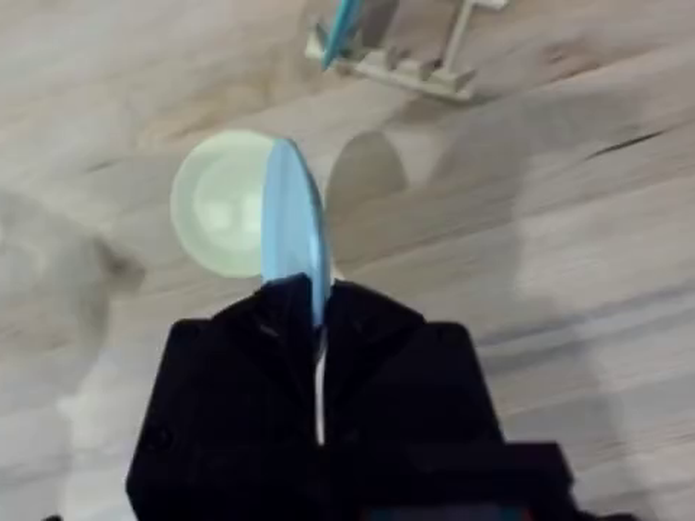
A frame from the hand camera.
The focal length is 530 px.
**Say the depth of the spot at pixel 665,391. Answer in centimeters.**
41.9

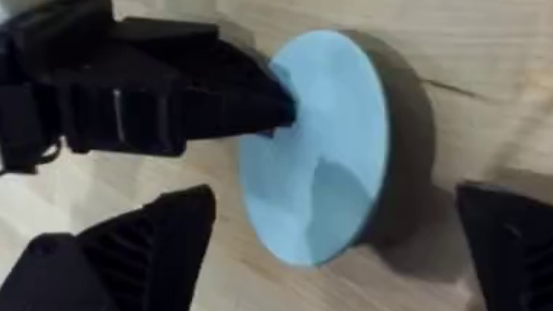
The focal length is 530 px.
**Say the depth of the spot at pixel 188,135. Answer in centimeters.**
25.0

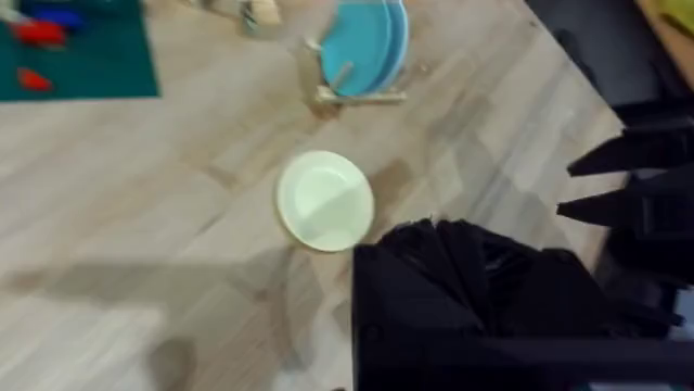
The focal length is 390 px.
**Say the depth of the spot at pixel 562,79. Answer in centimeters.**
74.5

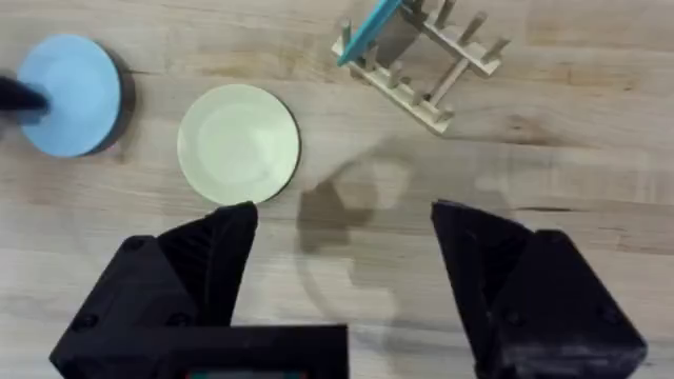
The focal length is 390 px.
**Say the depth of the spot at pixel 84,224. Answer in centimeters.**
37.7

